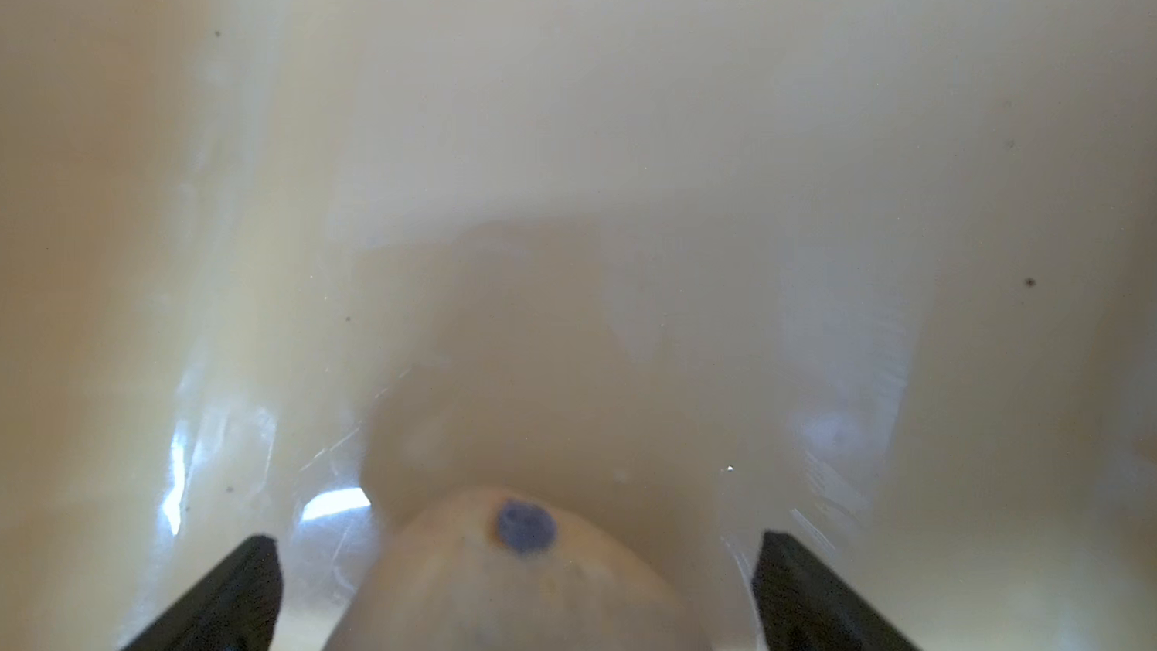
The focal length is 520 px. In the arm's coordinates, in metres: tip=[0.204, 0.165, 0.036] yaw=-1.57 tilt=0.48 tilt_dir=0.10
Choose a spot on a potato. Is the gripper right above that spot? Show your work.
Potato: at (507, 644)
Going straight down, the gripper lands at: (521, 574)
Gap right in the image ≈ -0.001 m
Gap up in the image ≈ 0.001 m
Image right, in the arm's axes = (cos(yaw), sin(yaw)) = (cos(-1.57), sin(-1.57)) = (0.001, -1.000)
Image up, in the arm's axes = (-sin(yaw), cos(yaw)) = (1.000, 0.001)
Move = gap right × image right + gap up × image up = -0.001 × (0.001, -1.000) + 0.001 × (1.000, 0.001) = (0.001, 0.001) m
Target = tip + move = (0.204, 0.165) + (0.001, 0.001) = (0.205, 0.166) m
Length of the move = √(0.001² + 0.001²) = 0.001 m
Lined up (within 0.02 m)? 0.001 < 0.02, so yes
